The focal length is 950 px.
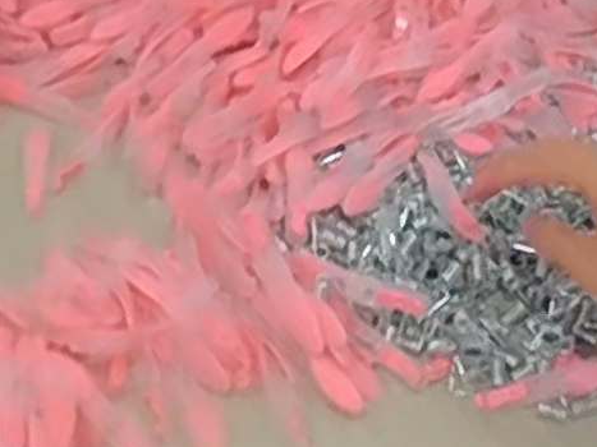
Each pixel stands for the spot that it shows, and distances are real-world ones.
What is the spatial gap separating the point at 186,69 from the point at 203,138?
74 mm

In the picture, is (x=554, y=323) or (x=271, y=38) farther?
(x=271, y=38)

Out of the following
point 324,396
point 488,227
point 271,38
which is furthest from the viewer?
point 271,38

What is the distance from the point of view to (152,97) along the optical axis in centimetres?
60.0

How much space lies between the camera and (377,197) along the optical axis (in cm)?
49.2

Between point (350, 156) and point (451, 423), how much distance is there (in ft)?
0.537

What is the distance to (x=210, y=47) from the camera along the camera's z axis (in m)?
0.604

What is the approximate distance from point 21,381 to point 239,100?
0.236m

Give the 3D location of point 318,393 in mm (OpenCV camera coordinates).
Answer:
(9, 75, 420)

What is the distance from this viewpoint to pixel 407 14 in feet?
1.983

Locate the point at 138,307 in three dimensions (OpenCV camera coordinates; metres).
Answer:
(-0.071, 0.038, 0.446)

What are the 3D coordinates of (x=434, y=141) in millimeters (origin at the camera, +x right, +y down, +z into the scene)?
(76, -46, 523)

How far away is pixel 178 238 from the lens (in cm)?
50.1

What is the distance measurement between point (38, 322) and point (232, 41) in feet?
0.775

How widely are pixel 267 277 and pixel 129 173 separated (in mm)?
141

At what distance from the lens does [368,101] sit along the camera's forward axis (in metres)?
0.539

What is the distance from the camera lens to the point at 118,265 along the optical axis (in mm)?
471

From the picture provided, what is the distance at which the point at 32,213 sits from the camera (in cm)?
52.8

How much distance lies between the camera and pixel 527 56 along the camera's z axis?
61.2 centimetres

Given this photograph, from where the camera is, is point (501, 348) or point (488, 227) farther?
point (488, 227)

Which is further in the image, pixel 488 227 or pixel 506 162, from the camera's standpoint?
pixel 488 227

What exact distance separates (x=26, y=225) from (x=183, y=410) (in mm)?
157

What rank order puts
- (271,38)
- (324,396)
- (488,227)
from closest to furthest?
(324,396) → (488,227) → (271,38)
